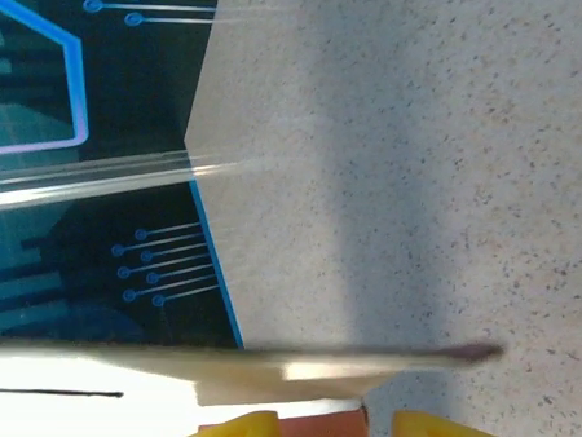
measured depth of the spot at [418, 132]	11 inches
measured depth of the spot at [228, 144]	24 inches
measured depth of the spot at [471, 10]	9 inches
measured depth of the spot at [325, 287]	17 inches
